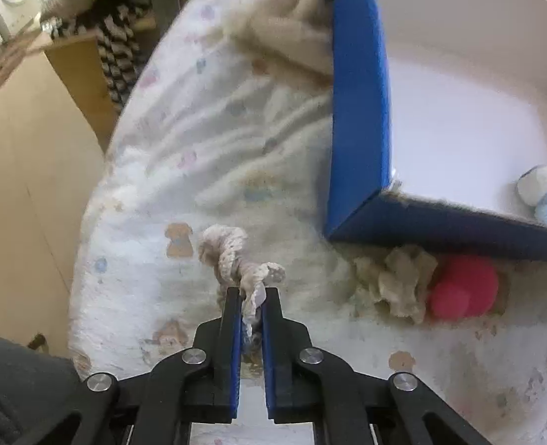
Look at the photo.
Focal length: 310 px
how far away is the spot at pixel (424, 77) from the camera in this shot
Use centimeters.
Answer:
That's 25.1 centimeters.
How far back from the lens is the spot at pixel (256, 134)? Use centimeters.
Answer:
Somewhere near 24.8 centimeters.
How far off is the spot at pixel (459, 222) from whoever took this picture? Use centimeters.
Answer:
Roughly 11.9 centimeters from the viewpoint.
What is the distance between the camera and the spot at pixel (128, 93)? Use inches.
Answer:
Its depth is about 24.3 inches.
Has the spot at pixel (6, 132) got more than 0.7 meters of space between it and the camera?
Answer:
Yes
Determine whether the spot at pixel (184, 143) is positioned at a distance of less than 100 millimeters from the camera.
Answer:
No
